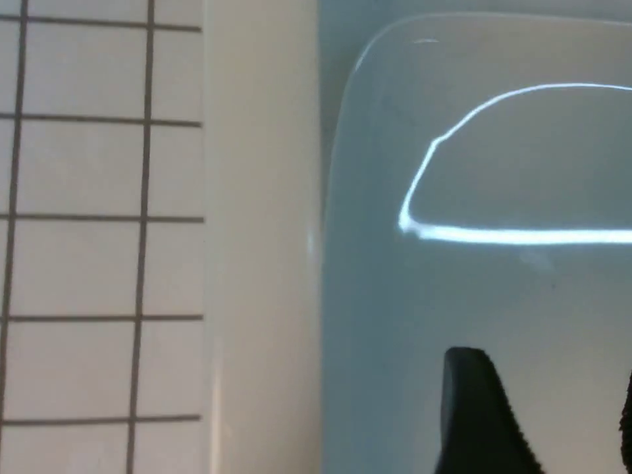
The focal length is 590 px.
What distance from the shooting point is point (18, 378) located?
0.746 ft

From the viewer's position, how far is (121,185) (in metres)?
0.23

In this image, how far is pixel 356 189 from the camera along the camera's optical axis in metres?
0.24

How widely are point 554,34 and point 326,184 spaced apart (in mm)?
117

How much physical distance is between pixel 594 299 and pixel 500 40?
0.12 meters

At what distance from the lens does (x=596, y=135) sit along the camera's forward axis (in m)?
0.25

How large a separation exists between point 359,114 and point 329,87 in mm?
16

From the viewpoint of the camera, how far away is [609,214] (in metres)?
0.25

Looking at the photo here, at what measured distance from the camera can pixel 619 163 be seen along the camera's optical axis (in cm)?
25.0

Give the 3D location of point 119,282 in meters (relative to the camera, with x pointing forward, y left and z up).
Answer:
(0.234, 0.076, -0.017)

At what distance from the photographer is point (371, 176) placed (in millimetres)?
238

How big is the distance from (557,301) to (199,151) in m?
0.16

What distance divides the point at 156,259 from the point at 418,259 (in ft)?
0.34

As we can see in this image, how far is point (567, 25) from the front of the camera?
25.0 cm

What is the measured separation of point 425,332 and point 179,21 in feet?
0.52

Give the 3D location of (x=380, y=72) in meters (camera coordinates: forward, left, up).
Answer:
(0.240, -0.026, 0.067)

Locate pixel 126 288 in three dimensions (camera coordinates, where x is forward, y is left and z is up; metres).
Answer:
(0.234, 0.073, -0.020)

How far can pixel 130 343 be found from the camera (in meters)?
0.23
